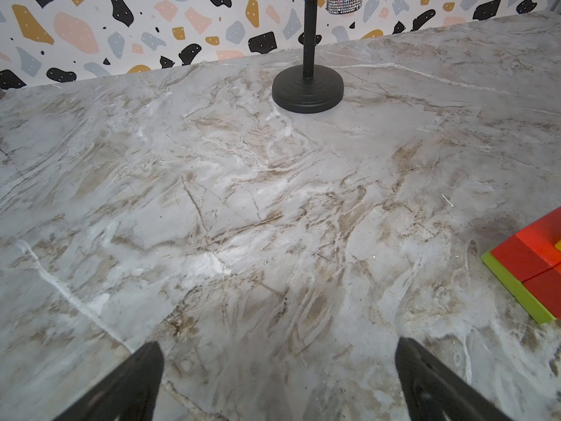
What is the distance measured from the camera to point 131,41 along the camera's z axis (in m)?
0.462

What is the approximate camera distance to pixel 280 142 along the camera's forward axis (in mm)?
328

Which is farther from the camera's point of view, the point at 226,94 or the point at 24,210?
the point at 226,94

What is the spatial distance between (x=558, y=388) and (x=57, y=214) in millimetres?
483

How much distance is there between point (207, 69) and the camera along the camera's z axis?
0.460 metres

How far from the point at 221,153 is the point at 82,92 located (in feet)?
1.044

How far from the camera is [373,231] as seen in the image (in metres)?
0.241

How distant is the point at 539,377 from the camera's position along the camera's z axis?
0.165m

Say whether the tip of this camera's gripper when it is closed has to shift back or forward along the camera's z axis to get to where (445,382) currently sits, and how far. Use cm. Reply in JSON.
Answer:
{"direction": "back", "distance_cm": 2.5}

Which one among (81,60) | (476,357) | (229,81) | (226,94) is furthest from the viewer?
(81,60)

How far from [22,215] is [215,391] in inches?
11.87

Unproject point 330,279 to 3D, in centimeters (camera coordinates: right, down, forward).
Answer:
(4.6, 6.0, 21.5)

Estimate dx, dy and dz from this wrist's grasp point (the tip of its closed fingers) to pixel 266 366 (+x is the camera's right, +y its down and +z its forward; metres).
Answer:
(-0.010, 0.057, 0.086)

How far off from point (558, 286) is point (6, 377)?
424 mm

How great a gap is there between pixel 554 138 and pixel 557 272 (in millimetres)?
243

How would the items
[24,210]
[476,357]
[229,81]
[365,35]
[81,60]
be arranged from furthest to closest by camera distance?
[365,35]
[81,60]
[229,81]
[24,210]
[476,357]

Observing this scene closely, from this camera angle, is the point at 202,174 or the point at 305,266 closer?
the point at 305,266

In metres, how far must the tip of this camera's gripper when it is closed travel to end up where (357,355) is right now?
0.117

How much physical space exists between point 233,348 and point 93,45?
565 mm

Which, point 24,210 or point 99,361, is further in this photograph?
point 24,210

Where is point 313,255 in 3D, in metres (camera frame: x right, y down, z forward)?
(0.032, 0.042, 0.229)

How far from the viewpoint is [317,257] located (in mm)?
228

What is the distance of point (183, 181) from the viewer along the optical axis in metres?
0.296

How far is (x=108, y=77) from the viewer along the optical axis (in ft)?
1.506

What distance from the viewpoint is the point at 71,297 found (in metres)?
0.218

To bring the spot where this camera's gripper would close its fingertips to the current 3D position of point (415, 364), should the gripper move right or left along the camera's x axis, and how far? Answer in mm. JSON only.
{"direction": "right", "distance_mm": 46}

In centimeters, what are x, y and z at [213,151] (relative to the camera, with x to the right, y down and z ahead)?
(-9.1, -7.4, 32.5)
